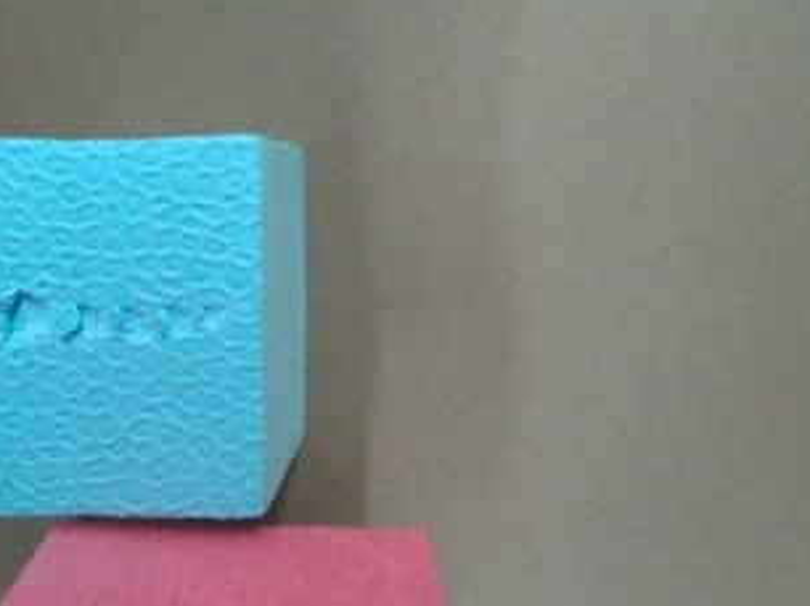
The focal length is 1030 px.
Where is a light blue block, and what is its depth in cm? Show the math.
Pixel: (96, 297)
Opposite edges: (89, 141), (96, 511)
Span in the image = sqrt((96 - 89)^2 + (511 - 141)^2) = 370 px
Actual span: about 5.6 cm
Depth = focal length * actual span / span in the image = 1030 * 5.6 / 370 = 15.6 cm
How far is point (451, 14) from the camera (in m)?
0.20
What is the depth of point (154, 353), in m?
0.15
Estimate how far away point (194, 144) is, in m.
0.15
